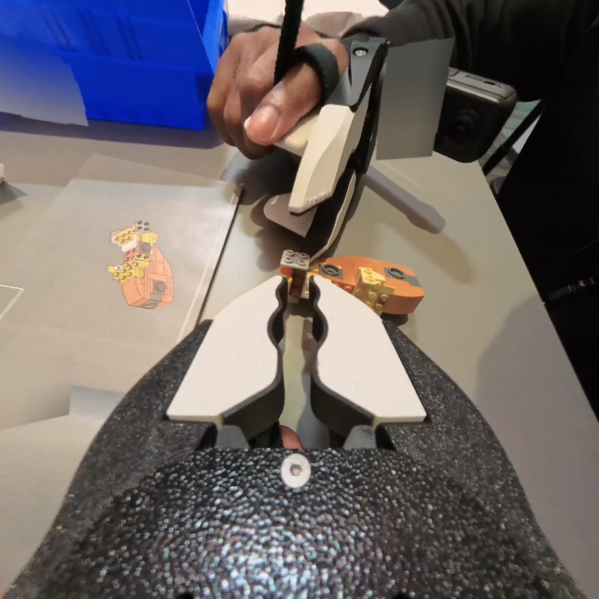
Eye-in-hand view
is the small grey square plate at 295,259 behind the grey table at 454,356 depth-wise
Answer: No
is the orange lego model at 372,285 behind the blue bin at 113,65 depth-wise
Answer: No
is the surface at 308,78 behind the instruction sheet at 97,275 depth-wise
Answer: No
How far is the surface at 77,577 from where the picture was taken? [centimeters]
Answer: Close to 3.7 cm.
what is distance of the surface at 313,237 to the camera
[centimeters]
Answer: The depth is 16.2 cm.
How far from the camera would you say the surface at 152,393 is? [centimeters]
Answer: Around 6.8 cm.
